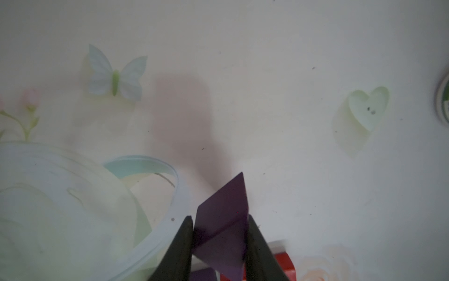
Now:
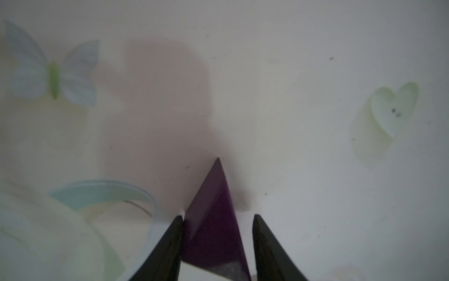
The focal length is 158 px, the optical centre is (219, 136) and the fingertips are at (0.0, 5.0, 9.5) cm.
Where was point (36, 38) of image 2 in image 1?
[106, 55]
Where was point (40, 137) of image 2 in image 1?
[101, 122]
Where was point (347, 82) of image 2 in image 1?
[327, 85]
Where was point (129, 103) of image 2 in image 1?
[164, 100]
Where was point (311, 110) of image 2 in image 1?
[299, 107]
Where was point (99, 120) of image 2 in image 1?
[142, 112]
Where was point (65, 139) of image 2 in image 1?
[118, 124]
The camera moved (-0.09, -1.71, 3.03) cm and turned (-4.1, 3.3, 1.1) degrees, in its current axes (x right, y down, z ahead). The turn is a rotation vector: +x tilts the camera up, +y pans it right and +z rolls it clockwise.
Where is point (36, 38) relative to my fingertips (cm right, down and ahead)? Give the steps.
Match in image 1: (106, 55)
Lens distortion: small
With the camera's turn undone = (106, 55) rotated by (4.1, -3.3, -1.1) degrees = (85, 38)
Parallax in x = 85 - 36 = 49 px
Pixels from centre = 85 - 219 = -134 px
Depth = (focal length * move right - pixels from centre * move ahead) / parallax = (158 * (-0.09) - (-134) * 3.03) / 49 = (-14.22 - (-406.02)) / 49 = 391.8 / 49 = 8.0 cm
Right of the camera ≈ -9.4 cm
Down from the camera ≈ -4.7 cm
From the fingertips = (right, down, depth) - fingertips = (-9.4, -4.7, 8.0) - (0.0, 5.0, 9.5) = (-9.4, -9.7, -1.5) cm
Would closing now pinch that exact spot? no
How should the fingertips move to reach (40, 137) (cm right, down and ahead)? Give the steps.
Match in image 1: (101, 122)
Lens distortion: small
With the camera's turn undone = (101, 122) rotated by (4.1, -3.3, -1.1) degrees = (85, 112)
Parallax in x = 85 - 40 = 45 px
Pixels from centre = 85 - 219 = -134 px
Depth = (focal length * move right - pixels from centre * move ahead) / parallax = (158 * (-0.09) - (-134) * 3.03) / 45 = (-14.22 - (-406.02)) / 45 = 391.8 / 45 = 8.7 cm
Right of the camera = (x - centre x) * depth / focal length = (40 - 219) * 8.7 / 158 = -9.9 cm
Down from the camera = (y - centre y) * depth / focal length = (137 - 136) * 8.7 / 158 = 0.1 cm
From the fingertips = (right, down, depth) - fingertips = (-9.9, 0.1, 8.7) - (0.0, 5.0, 9.5) = (-9.9, -4.9, -0.8) cm
Would closing now pinch that exact spot? no
